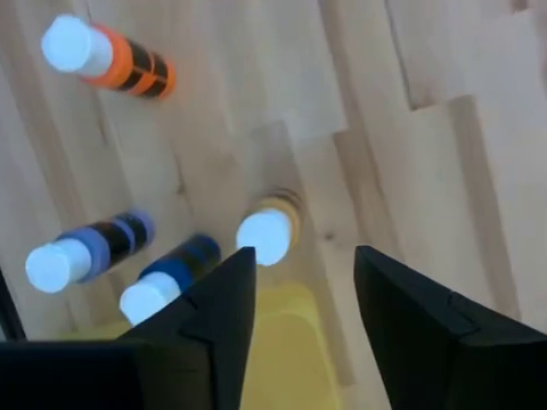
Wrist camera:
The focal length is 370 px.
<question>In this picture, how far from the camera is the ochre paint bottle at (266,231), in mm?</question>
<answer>186 mm.</answer>
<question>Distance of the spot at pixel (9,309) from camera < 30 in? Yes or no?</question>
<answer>Yes.</answer>
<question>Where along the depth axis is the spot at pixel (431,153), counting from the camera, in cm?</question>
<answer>26.1 cm.</answer>
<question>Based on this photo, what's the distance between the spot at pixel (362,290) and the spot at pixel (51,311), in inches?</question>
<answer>12.7 in.</answer>
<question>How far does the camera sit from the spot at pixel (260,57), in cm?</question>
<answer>26.8 cm.</answer>
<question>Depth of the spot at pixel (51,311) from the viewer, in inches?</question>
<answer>12.9 in.</answer>
